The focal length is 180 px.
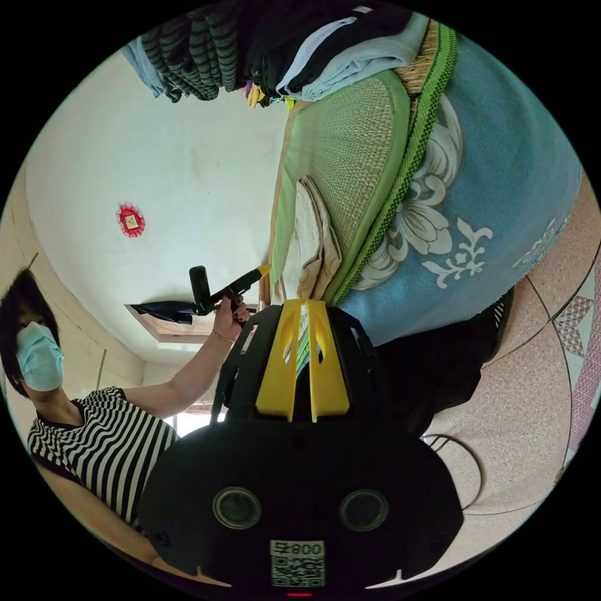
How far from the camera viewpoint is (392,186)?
0.492ft

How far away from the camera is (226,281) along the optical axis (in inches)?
81.32

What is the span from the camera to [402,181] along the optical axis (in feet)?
0.448

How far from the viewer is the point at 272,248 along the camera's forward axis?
5.274 ft

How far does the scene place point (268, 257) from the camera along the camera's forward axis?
1.856 metres

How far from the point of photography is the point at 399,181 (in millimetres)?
139

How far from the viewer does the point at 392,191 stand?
6.04 inches

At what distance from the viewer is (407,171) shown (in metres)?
0.126

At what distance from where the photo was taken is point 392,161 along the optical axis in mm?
132
